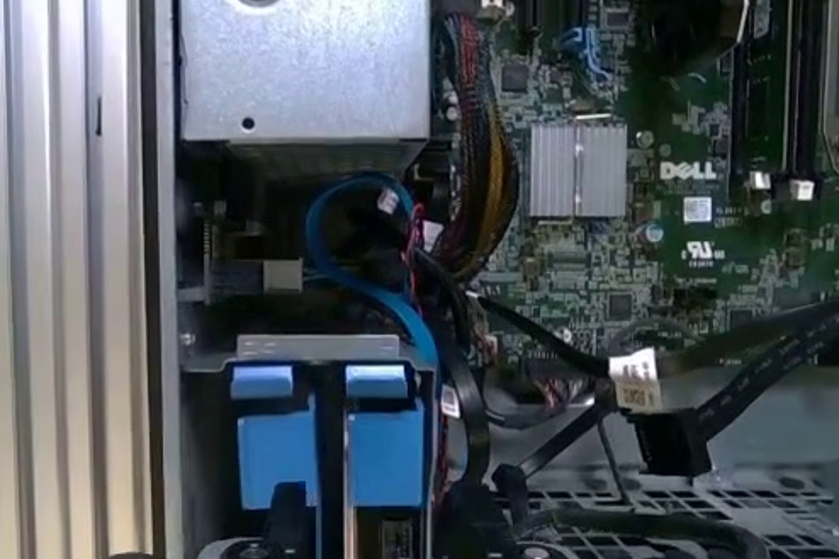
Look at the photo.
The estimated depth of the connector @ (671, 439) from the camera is 0.14 meters.
